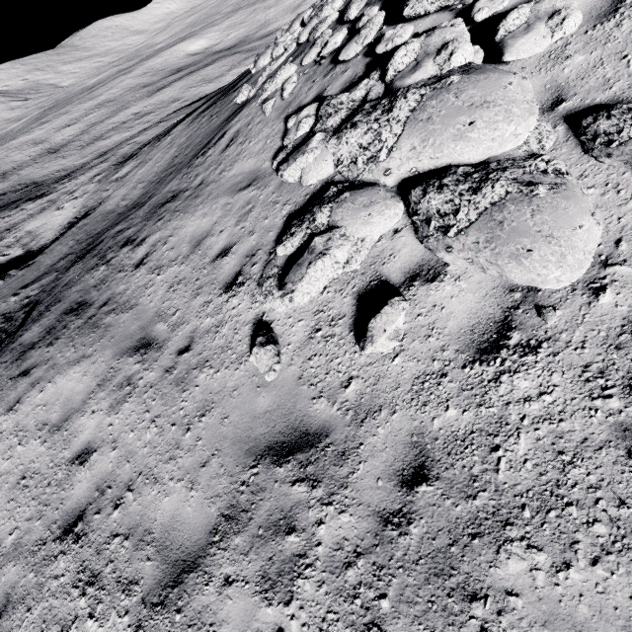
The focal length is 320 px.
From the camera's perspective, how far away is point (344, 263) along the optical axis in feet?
13.8

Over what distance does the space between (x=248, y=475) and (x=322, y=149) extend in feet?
16.5

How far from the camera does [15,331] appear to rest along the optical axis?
1023 centimetres

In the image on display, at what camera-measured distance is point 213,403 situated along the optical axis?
14.4 ft

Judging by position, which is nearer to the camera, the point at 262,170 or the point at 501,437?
the point at 501,437

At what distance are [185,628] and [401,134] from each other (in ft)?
19.9

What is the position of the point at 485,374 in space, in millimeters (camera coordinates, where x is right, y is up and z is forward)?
(1525, -529, 2846)

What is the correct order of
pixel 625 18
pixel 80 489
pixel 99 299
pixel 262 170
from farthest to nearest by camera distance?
pixel 99 299, pixel 262 170, pixel 80 489, pixel 625 18

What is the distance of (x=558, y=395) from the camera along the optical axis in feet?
8.22

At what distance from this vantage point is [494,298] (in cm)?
307

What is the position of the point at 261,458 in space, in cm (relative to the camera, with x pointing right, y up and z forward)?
(-62, -162, 358)

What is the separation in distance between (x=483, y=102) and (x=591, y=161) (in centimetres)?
134

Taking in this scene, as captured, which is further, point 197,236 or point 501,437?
point 197,236

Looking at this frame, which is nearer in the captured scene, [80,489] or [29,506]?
[80,489]

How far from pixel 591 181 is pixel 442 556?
3586 millimetres

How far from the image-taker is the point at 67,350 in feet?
24.0

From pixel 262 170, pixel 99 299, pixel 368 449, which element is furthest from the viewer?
pixel 99 299

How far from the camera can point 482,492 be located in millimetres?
2475

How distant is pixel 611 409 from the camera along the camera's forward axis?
231cm

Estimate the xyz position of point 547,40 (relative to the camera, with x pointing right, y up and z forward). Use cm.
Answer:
(274, 325, 374)

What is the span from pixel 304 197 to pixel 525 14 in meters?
3.68

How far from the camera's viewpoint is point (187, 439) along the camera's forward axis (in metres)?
4.26

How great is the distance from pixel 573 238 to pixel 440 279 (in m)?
1.15
